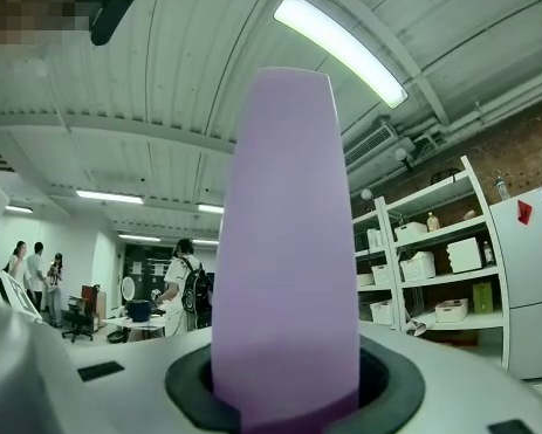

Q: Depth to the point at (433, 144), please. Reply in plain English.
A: Relative to the camera, the point at (433, 144) sits at a depth of 1.57m.
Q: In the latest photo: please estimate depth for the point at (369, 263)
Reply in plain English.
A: From the lens, the point at (369, 263) is about 2.41m away.
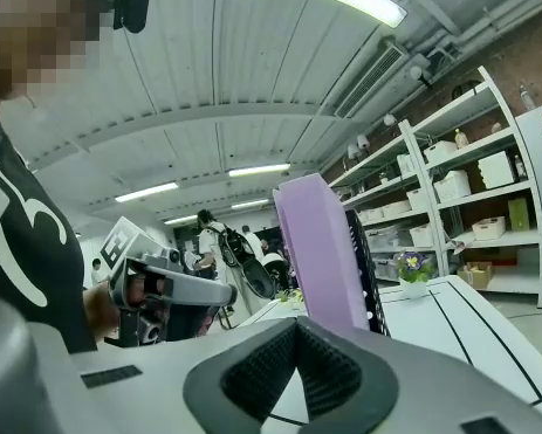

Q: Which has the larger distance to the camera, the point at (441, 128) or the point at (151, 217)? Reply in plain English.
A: Between the point at (151, 217) and the point at (441, 128), the one that lies farther from the camera is the point at (151, 217).
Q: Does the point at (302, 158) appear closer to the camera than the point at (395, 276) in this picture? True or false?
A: false
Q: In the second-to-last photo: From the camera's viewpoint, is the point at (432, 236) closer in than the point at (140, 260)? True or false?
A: true
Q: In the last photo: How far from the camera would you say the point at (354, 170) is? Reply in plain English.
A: The distance between the lens and the point at (354, 170) is 2.57m.
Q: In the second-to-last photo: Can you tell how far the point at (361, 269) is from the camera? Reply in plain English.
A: The distance between the lens and the point at (361, 269) is 2.54m.
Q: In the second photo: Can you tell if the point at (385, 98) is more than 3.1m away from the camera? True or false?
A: false
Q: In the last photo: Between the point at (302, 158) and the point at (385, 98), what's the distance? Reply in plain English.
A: The real-world distance between the point at (302, 158) and the point at (385, 98) is approximately 2.57m.
